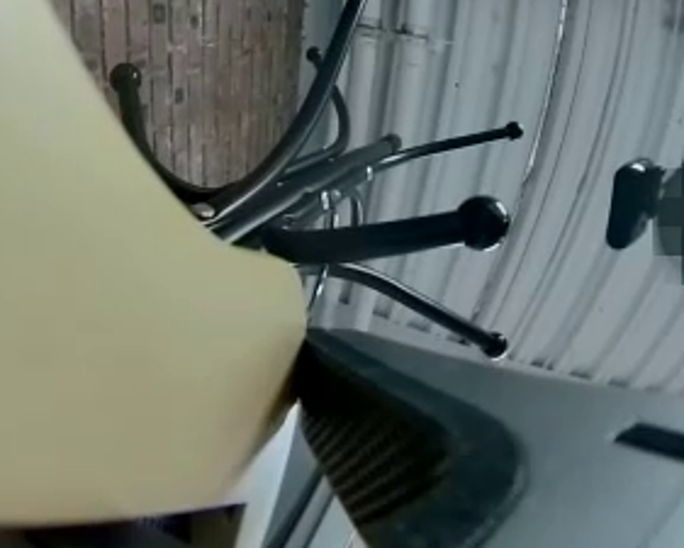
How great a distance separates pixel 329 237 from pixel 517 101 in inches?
63.72

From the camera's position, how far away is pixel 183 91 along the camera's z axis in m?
0.728

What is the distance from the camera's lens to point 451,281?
1.973 metres

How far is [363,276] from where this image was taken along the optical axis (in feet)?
0.905

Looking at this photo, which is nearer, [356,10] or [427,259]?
[356,10]

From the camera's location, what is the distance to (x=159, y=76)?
0.635 metres

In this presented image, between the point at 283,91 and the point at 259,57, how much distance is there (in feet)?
0.755

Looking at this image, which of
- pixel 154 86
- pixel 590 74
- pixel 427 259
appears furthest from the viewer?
pixel 427 259

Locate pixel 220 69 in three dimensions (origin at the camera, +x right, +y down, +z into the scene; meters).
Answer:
(-0.307, -0.525, 0.817)

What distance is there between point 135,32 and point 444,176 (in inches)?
57.81

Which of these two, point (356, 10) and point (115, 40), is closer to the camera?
point (356, 10)

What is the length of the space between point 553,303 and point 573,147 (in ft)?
2.530

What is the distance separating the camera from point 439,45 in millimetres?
1373

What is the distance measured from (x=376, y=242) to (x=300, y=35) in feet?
4.387

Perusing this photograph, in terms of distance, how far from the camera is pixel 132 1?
48.0cm

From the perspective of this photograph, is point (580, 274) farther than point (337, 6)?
Yes

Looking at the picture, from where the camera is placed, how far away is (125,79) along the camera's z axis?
0.193 metres

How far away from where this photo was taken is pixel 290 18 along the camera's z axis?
1.059m

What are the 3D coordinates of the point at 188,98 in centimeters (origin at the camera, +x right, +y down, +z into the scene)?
(-36.1, -40.9, 75.4)

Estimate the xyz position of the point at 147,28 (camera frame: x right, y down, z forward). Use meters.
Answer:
(-0.378, -0.475, 0.544)

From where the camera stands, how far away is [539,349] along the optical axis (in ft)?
6.628

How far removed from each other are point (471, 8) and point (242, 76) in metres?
1.040

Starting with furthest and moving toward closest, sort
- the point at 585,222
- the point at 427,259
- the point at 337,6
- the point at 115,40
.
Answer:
the point at 427,259 > the point at 585,222 > the point at 337,6 > the point at 115,40
